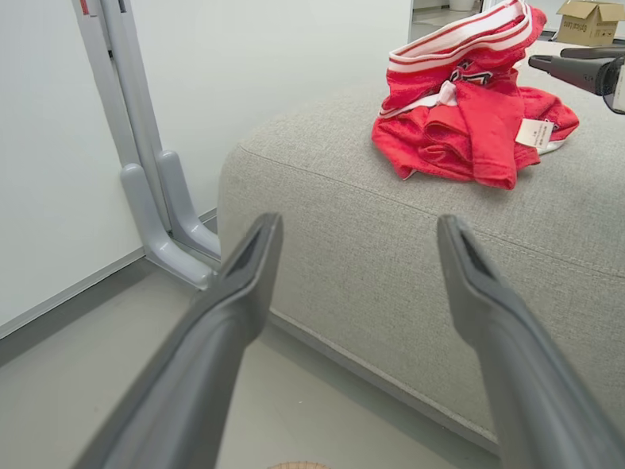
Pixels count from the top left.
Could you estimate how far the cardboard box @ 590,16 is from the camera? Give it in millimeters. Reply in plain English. In camera coordinates, the cardboard box @ 590,16 has a depth of 2451 mm.
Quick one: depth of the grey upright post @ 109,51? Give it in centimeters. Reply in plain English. From the viewpoint of this photo, the grey upright post @ 109,51 is 59.2 cm away.
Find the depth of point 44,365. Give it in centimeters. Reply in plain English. Relative to the camera, point 44,365 sits at a depth of 63.7 cm.
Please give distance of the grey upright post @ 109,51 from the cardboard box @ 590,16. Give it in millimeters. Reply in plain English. Taking depth into account, the grey upright post @ 109,51 and the cardboard box @ 590,16 are 3213 mm apart.
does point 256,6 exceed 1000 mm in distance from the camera No
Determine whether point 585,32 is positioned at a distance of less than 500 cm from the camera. Yes
